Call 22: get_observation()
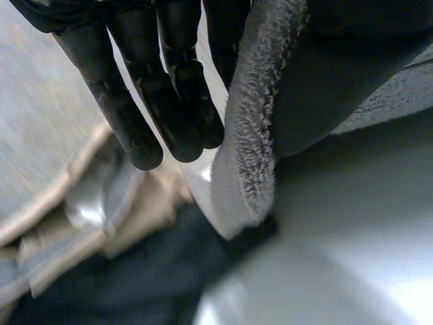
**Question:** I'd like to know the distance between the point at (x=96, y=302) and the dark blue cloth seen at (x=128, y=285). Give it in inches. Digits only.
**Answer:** 1.0

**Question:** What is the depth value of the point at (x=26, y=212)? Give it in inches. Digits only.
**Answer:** 9.4

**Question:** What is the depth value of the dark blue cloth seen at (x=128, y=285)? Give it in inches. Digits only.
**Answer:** 8.0

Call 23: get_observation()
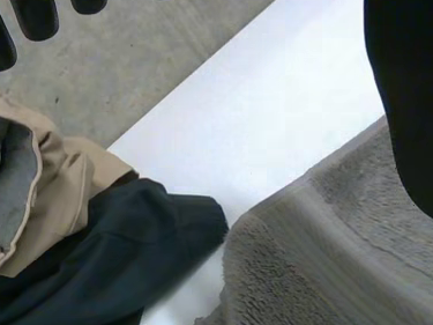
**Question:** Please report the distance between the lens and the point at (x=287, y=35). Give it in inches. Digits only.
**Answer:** 21.6

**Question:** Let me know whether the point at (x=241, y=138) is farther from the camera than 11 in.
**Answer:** Yes

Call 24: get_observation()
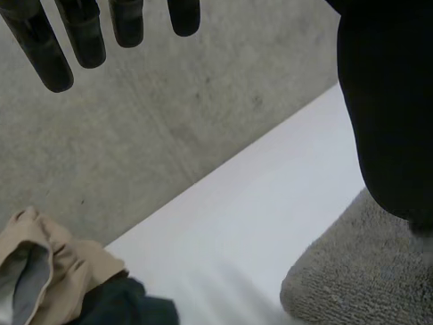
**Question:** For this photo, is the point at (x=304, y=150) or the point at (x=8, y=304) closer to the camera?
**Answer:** point at (x=8, y=304)

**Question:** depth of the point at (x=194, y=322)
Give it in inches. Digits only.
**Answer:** 13.6

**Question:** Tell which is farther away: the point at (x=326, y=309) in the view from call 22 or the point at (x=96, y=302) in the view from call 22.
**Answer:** point at (x=96, y=302) in the view from call 22

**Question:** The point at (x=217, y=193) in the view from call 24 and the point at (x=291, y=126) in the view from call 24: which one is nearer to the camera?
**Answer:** point at (x=217, y=193) in the view from call 24

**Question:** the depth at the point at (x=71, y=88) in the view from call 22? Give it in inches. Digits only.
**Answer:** 20.9

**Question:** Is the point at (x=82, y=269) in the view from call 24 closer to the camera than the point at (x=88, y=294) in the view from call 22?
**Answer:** No

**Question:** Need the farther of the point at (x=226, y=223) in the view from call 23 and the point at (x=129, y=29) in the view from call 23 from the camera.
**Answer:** point at (x=129, y=29) in the view from call 23

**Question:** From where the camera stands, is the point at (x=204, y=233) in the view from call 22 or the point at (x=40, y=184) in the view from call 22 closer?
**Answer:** point at (x=204, y=233) in the view from call 22

